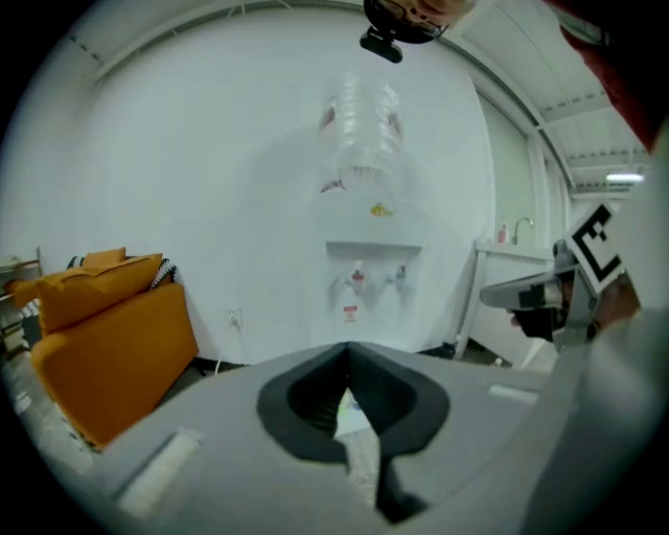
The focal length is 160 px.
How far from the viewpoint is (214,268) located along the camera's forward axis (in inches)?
22.17

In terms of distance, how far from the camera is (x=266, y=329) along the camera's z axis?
62.6 cm

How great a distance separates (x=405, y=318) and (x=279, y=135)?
0.84 m

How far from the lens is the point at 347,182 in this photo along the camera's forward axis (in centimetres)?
36.6

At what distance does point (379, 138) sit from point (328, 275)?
37.2 centimetres

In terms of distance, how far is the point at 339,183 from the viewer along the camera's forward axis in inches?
14.47

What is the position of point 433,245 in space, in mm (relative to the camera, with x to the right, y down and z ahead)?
(468, -102, 715)

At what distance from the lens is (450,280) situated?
0.76 metres

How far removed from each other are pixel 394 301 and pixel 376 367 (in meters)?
0.34

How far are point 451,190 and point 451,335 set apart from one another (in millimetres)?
858

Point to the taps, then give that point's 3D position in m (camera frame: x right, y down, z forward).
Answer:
[358, 281], at (0.043, 0.037, 0.355)

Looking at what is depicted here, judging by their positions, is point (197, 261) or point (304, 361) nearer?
point (304, 361)

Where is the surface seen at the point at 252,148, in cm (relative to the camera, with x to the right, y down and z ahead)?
(-36.9, -49.8, 53.1)

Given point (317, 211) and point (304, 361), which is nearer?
point (304, 361)

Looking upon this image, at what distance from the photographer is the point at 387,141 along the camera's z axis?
34.7 centimetres

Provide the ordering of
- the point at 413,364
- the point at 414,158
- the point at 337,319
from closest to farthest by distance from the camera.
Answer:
the point at 413,364, the point at 337,319, the point at 414,158

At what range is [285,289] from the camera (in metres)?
0.62

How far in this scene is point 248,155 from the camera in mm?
533
